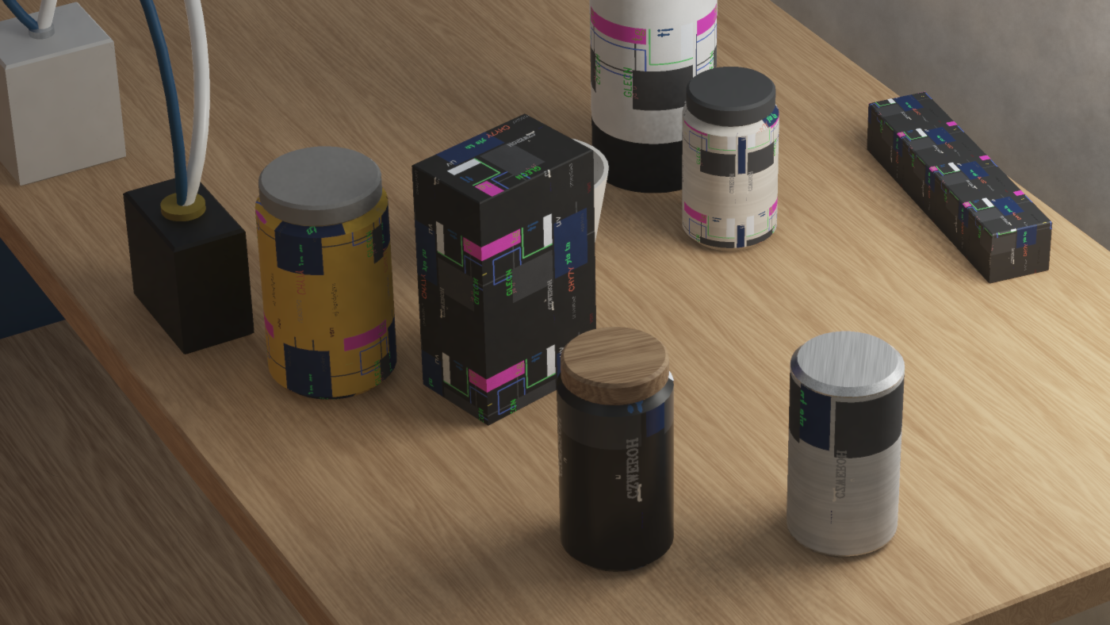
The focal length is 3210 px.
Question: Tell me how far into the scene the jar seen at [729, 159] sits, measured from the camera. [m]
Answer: 2.14 meters

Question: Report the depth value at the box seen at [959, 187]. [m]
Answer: 2.17 meters

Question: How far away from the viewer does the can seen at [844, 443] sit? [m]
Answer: 1.85 meters

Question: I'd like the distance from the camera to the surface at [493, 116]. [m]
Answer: 2.35 meters

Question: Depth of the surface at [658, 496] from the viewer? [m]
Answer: 1.87 meters

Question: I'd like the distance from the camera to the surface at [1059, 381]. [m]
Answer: 2.05 meters

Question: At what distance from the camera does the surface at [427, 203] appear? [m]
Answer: 1.97 meters

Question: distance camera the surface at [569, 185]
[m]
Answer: 1.98 meters

